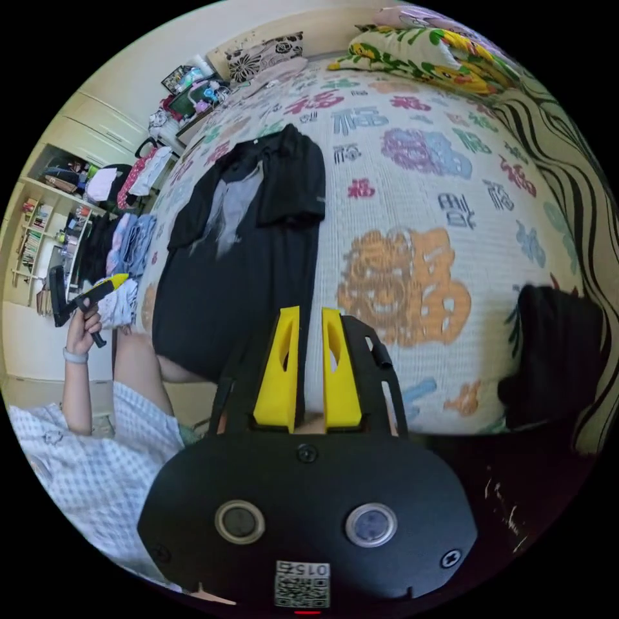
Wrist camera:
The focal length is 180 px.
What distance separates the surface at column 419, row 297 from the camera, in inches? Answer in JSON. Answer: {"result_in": 7.7}
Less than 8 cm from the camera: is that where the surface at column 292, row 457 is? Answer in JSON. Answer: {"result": true}
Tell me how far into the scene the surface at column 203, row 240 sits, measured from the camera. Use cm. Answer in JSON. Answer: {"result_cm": 34.1}
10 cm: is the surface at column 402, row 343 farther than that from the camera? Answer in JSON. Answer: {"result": true}
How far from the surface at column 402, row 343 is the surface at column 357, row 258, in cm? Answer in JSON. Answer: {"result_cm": 12.2}
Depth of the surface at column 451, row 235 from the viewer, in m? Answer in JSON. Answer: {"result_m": 0.188}
